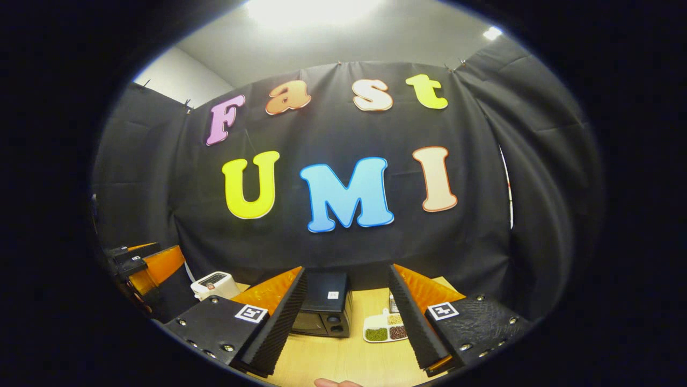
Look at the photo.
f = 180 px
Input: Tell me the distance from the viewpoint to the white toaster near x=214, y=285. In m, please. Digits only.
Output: 0.457
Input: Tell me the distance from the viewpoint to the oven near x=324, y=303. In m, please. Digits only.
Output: 0.385
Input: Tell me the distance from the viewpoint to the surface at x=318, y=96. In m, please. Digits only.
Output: 0.684
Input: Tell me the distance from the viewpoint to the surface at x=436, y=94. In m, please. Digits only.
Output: 0.684
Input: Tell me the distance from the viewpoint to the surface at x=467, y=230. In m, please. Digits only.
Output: 0.652
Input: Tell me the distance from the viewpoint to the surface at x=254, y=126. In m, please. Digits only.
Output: 0.689
